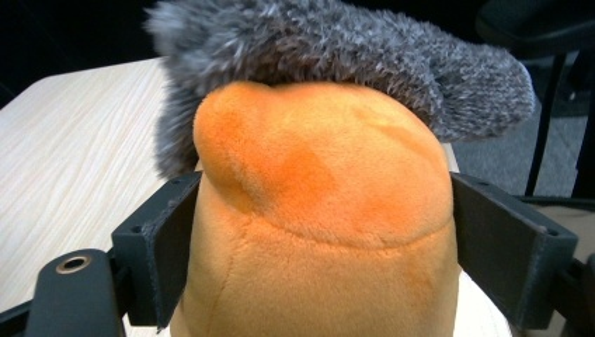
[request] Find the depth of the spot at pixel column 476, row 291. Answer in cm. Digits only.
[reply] 16.0
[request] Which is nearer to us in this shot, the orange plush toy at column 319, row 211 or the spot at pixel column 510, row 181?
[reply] orange plush toy at column 319, row 211
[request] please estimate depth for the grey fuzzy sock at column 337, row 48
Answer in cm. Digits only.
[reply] 7.7
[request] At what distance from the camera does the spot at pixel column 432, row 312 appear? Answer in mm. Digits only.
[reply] 71
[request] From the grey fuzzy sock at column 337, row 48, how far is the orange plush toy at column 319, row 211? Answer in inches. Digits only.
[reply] 1.7
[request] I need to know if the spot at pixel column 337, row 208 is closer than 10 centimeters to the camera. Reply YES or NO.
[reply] YES
